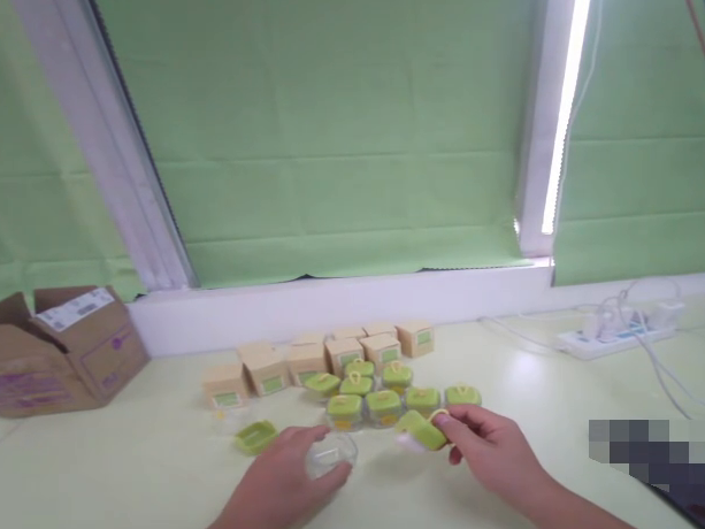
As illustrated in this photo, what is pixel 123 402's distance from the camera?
0.60 m

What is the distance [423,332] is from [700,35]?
80.7 centimetres

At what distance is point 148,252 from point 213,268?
4.58 inches

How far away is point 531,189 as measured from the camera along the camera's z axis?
795mm

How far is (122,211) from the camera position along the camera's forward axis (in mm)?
719

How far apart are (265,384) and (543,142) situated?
78.6 cm

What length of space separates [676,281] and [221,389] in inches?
37.17

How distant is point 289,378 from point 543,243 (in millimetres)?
652

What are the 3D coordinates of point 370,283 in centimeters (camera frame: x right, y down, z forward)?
(3.9, 5.5, 77.0)

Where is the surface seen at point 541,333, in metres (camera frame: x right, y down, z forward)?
(0.351, 0.169, 0.648)

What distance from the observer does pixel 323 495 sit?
1.071 feet

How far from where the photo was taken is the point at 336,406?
44.9 cm

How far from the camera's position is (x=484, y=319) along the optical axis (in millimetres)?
768

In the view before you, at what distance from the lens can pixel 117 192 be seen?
706mm

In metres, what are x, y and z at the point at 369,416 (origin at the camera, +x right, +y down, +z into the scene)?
(0.022, 0.257, 0.444)

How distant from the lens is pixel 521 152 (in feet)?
2.59

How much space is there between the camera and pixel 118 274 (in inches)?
32.03

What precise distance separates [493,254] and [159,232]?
680 millimetres
